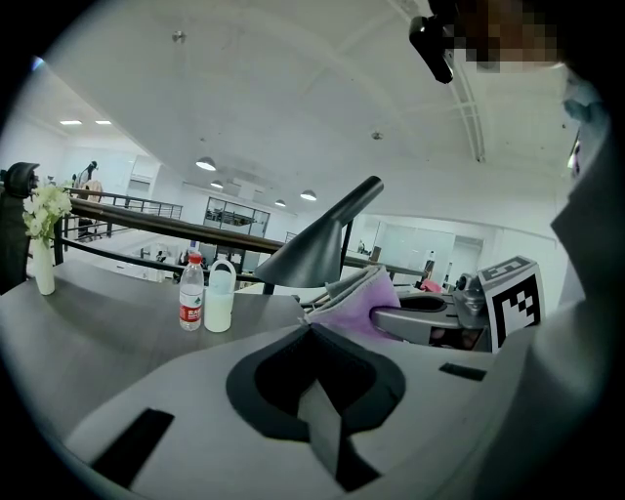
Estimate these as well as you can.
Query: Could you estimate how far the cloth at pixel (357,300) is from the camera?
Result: 0.16 m
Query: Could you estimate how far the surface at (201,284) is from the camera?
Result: 0.34 m
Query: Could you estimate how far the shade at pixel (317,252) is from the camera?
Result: 0.23 m
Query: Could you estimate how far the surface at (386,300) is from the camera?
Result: 0.16 m
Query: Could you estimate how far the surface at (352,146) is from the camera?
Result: 3.00 m
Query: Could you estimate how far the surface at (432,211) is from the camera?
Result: 2.75 m
